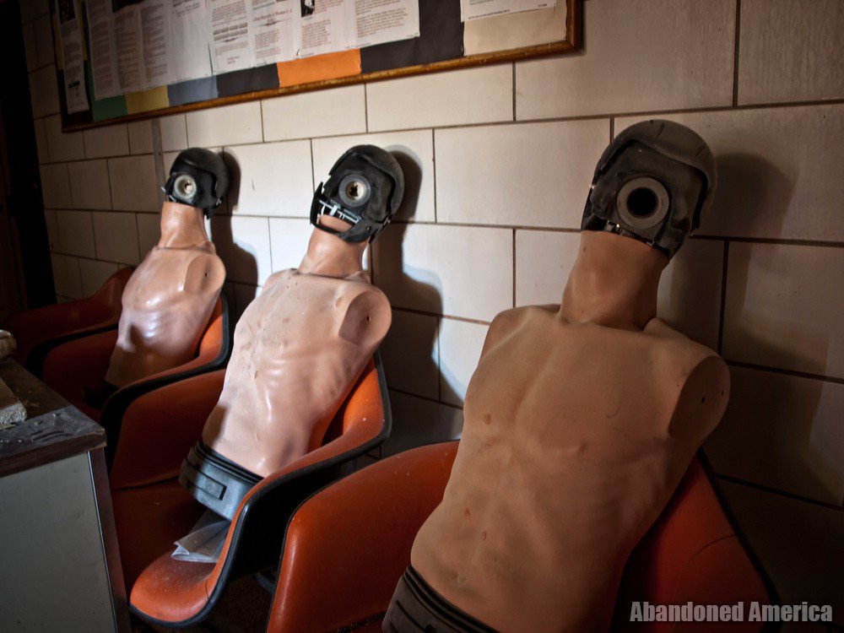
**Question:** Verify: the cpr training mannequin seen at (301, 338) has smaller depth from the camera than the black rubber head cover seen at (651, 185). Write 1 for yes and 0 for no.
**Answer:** 0

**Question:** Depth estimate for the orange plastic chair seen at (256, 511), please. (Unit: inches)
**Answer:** 54.8 inches

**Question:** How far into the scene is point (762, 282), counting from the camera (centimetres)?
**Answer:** 132.0 centimetres

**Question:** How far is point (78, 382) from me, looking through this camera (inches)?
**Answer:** 82.3 inches

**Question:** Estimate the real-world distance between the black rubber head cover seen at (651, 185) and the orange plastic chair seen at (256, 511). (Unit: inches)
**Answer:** 29.9 inches

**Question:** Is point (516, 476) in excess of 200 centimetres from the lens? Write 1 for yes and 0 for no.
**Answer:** 0

